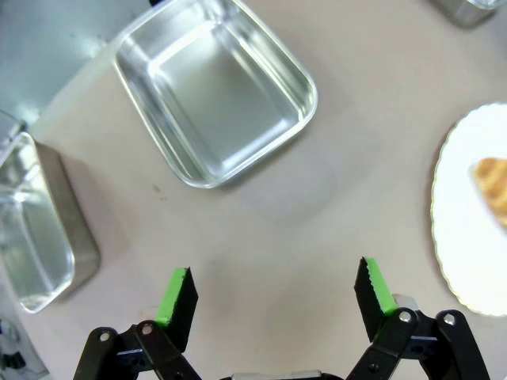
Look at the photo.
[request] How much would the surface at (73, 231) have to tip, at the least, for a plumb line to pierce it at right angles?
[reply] ~79 deg
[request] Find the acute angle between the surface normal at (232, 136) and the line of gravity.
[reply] ~0 deg
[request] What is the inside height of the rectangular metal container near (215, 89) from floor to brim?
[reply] ~53 millimetres
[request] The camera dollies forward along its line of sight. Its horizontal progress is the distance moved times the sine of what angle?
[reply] ~10 deg
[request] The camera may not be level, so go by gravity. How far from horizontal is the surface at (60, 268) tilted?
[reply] ~4 deg
